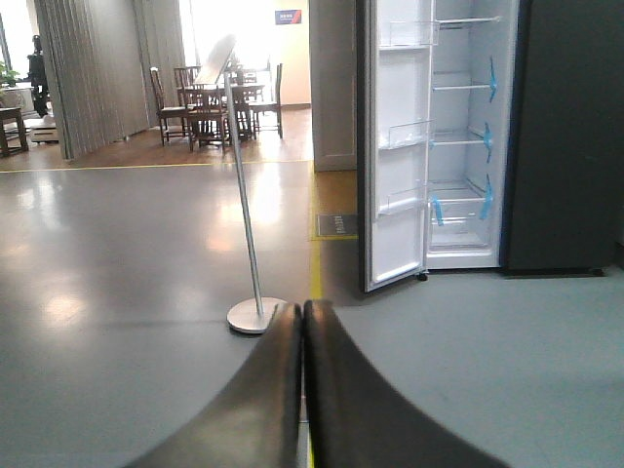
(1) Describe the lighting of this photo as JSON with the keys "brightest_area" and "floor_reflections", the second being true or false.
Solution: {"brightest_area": "the windows in the background", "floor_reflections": true}
(2) Find the distance between the fridge at (562, 137) and the camera. Give it in metres.
Solution: ~2.05 metres
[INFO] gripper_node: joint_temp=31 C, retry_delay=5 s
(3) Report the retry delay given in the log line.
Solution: The retry delay is 5 s.
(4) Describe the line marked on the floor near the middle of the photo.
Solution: It is a yellow line running along the floor away from the camera.
(5) What's the depth to the door at (401, 145)? Give it in metres.
Solution: ~1.93 metres
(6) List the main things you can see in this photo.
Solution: An open, empty fridge, a metal stand with a round base, a table with chairs, curtains and a shiny floor are in view.
